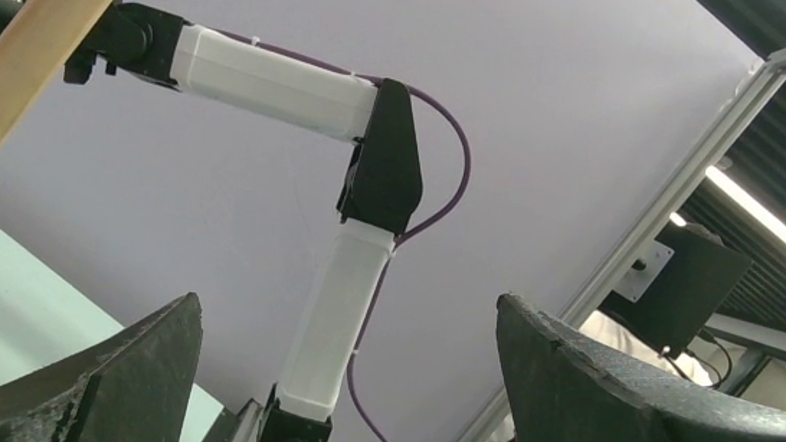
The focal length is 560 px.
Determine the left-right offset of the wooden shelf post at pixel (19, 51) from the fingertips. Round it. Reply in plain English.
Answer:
Measured left/right from the fingertips, the wooden shelf post at pixel (19, 51) sits 16 cm to the left.
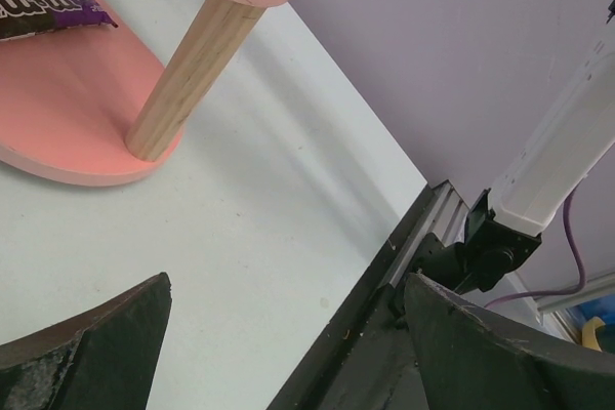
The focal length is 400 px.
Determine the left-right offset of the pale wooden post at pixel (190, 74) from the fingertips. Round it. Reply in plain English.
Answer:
Measured left/right from the fingertips, the pale wooden post at pixel (190, 74) sits 6 cm to the left.
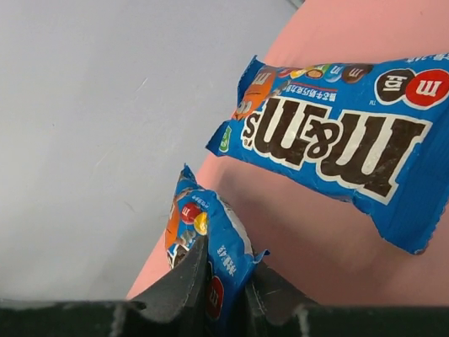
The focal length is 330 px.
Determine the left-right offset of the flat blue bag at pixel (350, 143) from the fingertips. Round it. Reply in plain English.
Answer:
Measured left/right from the fingertips, the flat blue bag at pixel (350, 143) sits 4 cm to the right.
